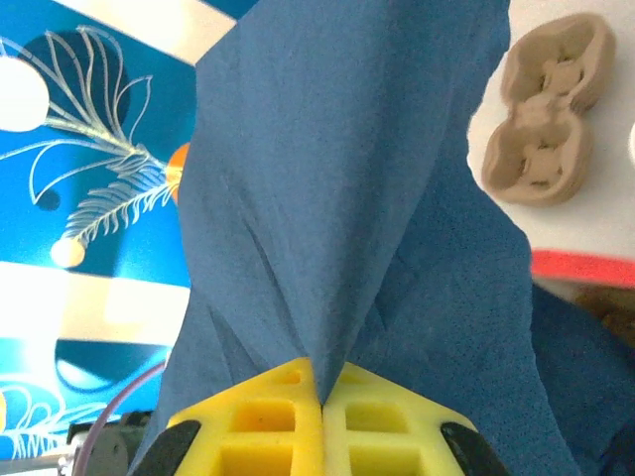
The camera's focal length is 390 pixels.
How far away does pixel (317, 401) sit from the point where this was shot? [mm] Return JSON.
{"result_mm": 70}
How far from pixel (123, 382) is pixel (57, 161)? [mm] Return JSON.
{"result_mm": 429}
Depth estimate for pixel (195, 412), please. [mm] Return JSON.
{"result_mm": 66}
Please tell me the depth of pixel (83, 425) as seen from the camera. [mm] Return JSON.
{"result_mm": 588}
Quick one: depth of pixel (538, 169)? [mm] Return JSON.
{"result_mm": 464}
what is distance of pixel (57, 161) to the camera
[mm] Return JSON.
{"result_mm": 615}
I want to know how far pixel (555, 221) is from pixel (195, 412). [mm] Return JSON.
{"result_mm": 505}
